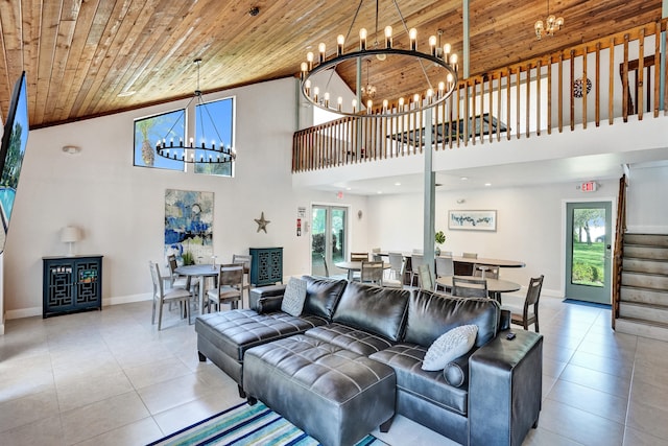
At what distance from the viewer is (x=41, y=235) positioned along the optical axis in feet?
17.7

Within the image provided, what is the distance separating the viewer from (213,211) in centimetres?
724

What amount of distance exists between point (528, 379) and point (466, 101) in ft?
12.6

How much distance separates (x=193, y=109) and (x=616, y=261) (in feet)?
25.4

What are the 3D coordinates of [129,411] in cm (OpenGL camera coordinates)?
(-161, -148, -273)

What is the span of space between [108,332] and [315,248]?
5.44 meters

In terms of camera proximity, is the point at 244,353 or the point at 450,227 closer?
the point at 244,353

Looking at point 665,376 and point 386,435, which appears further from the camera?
point 665,376

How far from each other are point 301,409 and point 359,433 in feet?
1.33

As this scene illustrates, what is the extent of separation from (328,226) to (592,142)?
644cm

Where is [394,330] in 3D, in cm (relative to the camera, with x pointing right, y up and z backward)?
(55, -98, -317)

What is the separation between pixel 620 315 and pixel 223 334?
5513 millimetres

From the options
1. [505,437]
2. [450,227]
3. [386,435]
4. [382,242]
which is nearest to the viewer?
[505,437]

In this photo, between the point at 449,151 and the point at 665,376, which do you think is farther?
the point at 449,151

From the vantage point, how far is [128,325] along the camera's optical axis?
4.90 metres

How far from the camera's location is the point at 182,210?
22.3 ft

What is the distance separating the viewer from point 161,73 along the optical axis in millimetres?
4383

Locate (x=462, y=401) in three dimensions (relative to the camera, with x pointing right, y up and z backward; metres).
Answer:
(0.84, -1.16, -2.25)

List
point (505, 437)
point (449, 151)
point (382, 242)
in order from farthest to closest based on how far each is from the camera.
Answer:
point (382, 242), point (449, 151), point (505, 437)

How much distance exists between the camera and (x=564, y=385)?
10.6 ft

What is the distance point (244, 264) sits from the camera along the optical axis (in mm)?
6031

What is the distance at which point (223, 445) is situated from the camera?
2311 mm

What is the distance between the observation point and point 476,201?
823 centimetres
